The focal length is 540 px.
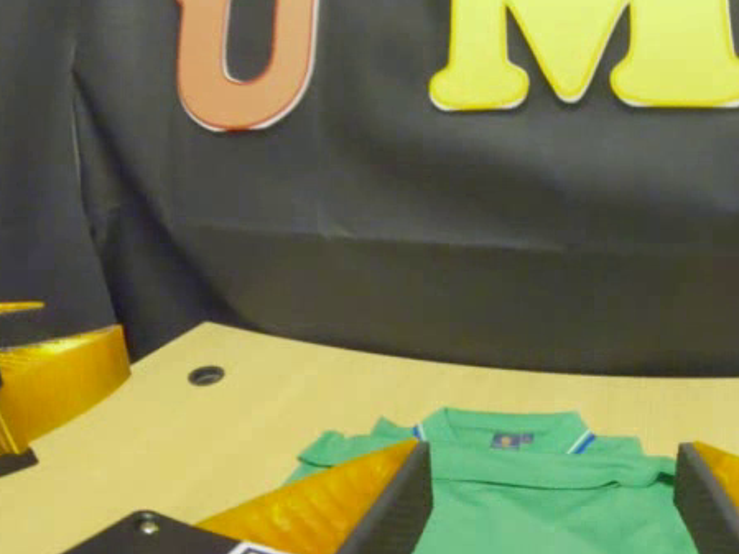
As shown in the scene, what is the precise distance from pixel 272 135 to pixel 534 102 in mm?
361

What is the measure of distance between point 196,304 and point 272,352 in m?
0.23

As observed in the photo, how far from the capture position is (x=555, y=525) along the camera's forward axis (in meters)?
0.36

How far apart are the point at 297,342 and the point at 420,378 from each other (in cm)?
22.8

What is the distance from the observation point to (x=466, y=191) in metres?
0.59

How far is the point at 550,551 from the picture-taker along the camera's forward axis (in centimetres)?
33.8

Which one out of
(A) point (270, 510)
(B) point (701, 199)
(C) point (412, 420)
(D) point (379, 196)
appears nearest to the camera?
(A) point (270, 510)

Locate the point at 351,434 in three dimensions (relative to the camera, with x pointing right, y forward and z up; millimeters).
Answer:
(-30, 553, -191)

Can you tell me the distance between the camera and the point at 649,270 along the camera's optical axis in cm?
51.8

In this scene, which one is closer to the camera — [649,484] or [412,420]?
[649,484]

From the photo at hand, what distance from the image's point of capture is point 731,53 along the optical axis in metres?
0.40

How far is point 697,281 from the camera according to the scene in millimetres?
498

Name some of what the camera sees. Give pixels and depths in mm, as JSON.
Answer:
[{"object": "small label", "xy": [509, 439], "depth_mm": 498}]

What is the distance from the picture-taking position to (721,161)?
17.29 inches

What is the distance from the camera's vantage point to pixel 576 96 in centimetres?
49.3

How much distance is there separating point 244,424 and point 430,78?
0.50 meters

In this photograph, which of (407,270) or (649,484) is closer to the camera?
(649,484)

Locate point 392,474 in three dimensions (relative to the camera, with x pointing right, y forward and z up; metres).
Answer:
(0.002, 0.138, -0.062)
